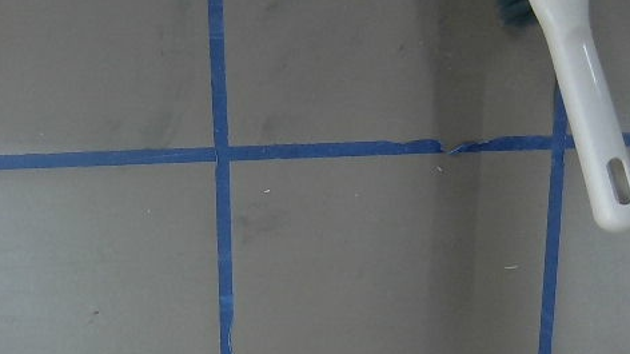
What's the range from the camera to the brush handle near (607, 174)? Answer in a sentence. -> The brush handle near (607, 174) lies at roughly 14.1 in from the camera.
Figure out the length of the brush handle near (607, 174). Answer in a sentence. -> Lengthwise, the brush handle near (607, 174) comes in at around 4.8 in.
